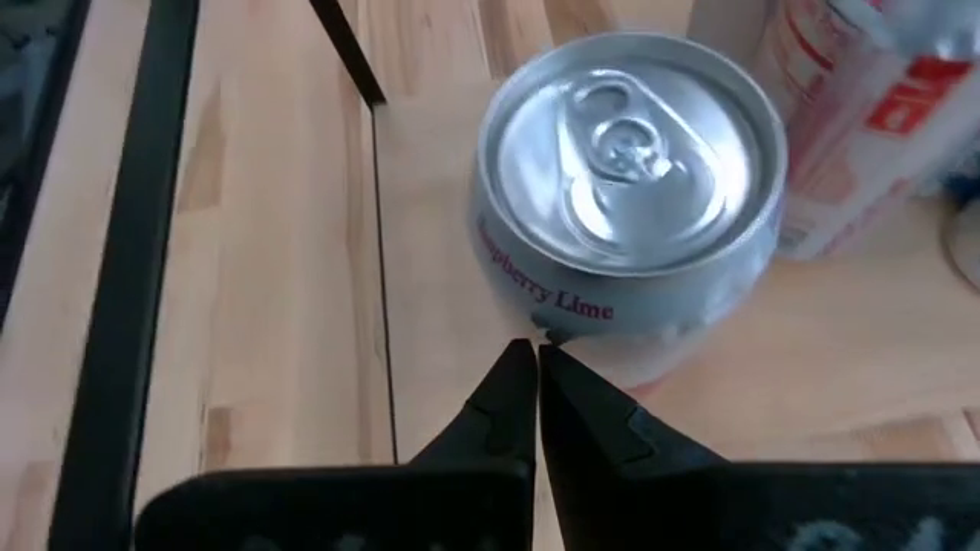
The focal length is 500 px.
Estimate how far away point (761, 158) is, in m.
0.098
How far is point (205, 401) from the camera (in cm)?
26.1
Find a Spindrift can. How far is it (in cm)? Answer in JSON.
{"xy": [631, 170], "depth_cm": 9.6}
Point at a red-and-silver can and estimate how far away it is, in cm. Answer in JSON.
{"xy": [882, 127], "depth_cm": 12.5}
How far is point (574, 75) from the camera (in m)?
0.104
